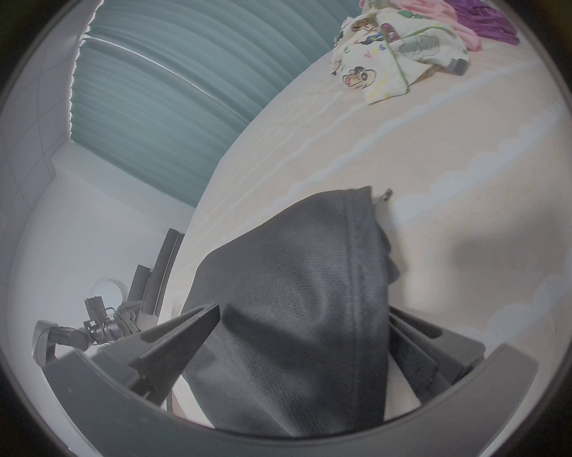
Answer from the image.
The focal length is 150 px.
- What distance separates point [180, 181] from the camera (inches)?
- About 71.7 in.
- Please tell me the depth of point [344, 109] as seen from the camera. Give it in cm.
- About 16.3 cm.
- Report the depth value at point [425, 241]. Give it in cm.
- About 6.1 cm.
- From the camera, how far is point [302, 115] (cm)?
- About 26.1 cm.
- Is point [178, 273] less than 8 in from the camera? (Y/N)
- N.
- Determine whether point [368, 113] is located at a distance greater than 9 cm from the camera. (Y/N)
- Y.
